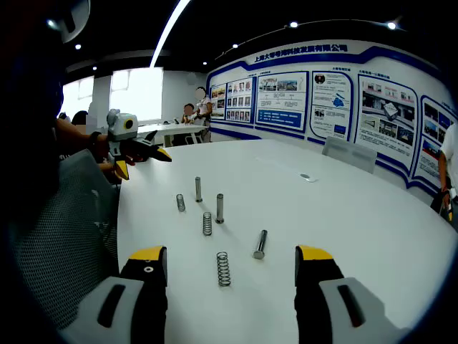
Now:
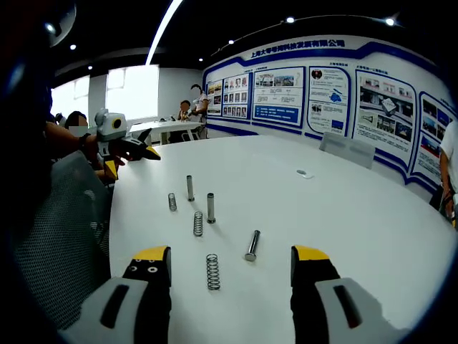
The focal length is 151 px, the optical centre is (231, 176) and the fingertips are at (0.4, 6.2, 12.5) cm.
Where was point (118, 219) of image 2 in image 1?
[126, 218]
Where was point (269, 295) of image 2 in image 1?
[276, 292]
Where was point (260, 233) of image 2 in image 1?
[267, 232]
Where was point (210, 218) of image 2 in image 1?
[218, 219]
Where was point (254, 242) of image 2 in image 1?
[262, 241]
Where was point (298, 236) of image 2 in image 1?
[302, 237]
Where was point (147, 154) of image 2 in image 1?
[158, 155]
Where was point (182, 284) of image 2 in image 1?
[190, 281]
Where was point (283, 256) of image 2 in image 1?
[287, 255]
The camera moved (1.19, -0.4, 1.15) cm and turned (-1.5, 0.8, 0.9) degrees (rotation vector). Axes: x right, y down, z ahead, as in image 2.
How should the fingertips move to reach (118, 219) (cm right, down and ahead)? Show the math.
In image 1: (126, 218)
Lens distortion: too large to triangulate
Depth: about 23.8 cm
Right of the camera: about -23.5 cm
Down from the camera: about 8.9 cm
Offset = (right, down, depth) - fingertips = (-23.5, 8.9, 23.8) - (0.4, 6.2, 12.5) = (-23.9, 2.7, 11.3) cm
Would closing now pinch that exact spot? no
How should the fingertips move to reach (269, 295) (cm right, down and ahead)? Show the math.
In image 1: (276, 292)
Lens distortion: too large to triangulate
Depth: about 14.1 cm
Right of the camera: about 4.7 cm
Down from the camera: about 14.9 cm
Offset = (right, down, depth) - fingertips = (4.7, 14.9, 14.1) - (0.4, 6.2, 12.5) = (4.3, 8.7, 1.6) cm
Would closing now pinch that exact spot? no
